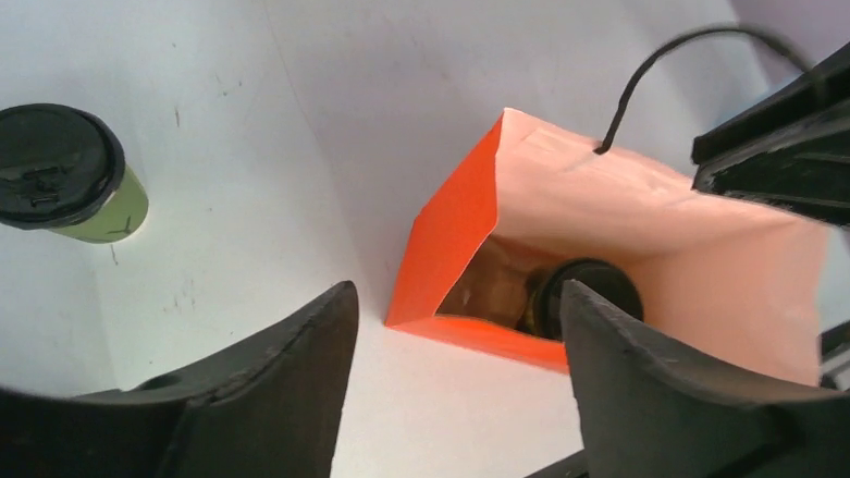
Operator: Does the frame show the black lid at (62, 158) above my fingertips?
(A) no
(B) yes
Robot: B
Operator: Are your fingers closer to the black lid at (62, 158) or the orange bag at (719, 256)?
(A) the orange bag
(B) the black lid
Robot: A
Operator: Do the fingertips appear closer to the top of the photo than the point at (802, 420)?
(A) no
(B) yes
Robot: B
